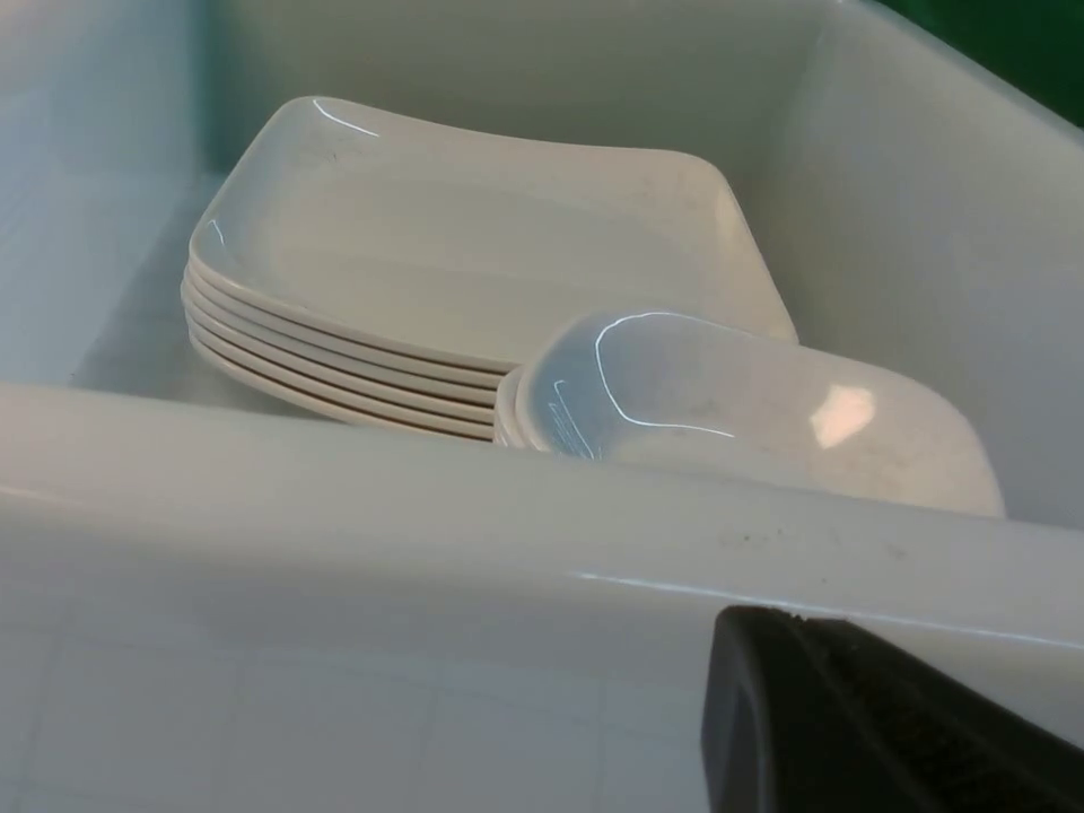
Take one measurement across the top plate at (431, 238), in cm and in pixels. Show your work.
True size: about 23.2 cm
Edge pixels: (212, 204), (776, 291)
Size in pixels = sqrt((776 - 212)^2 + (291 - 204)^2) = 571 px
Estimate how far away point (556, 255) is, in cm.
47.1
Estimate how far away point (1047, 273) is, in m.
0.343
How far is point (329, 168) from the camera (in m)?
0.505
